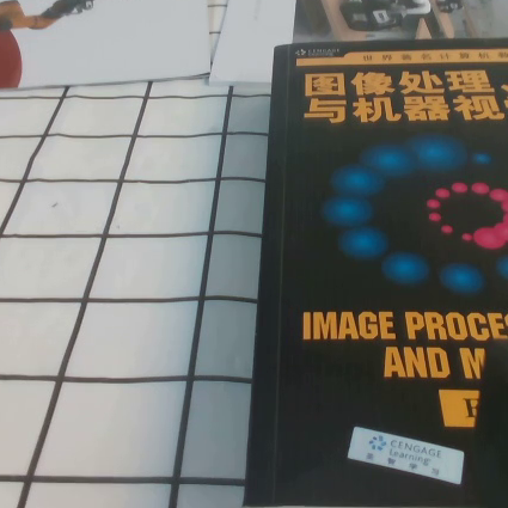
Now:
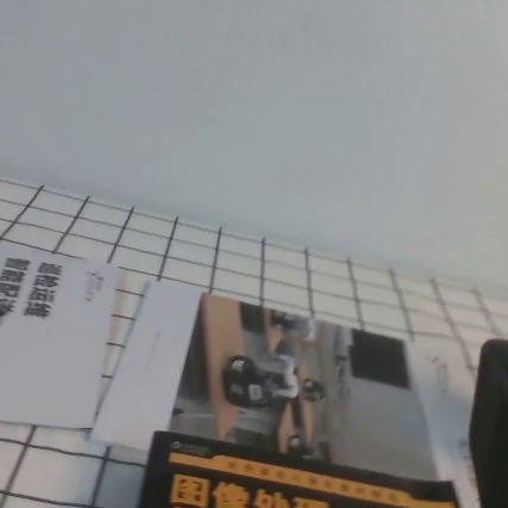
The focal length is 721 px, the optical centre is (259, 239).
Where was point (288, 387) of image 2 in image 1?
[419, 6]
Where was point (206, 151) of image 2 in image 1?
out of view
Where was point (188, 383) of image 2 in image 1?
[303, 21]
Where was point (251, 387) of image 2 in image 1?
[376, 13]
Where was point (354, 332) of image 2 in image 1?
out of view
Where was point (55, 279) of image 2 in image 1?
out of view
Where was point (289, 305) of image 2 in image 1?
out of view
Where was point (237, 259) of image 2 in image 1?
out of view
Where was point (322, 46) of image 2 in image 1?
out of view
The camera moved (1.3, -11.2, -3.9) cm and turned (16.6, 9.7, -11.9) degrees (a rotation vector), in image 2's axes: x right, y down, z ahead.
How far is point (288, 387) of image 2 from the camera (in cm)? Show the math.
In image 1: (419, 6)
Lens distortion: small
Corrected for the turn = (419, 6) rotated by (-16.6, -9.7, 11.9) degrees = (311, 247)
Parallax in y = 247 - 387 = -140 px
Pixels from centre = 247 - 239 = 8 px
Depth = (focal length * move down - pixels from centre * move ahead) / parallax = (721 * (-11.2) - 8 * (-3.9)) / (-140) = (-8075.2 - (-31.2)) / (-140) = -8044 / (-140) = 57.5 cm
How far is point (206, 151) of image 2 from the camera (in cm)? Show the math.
In image 1: out of view, so can't triangulate
Estimated depth ≈ 78.2 cm
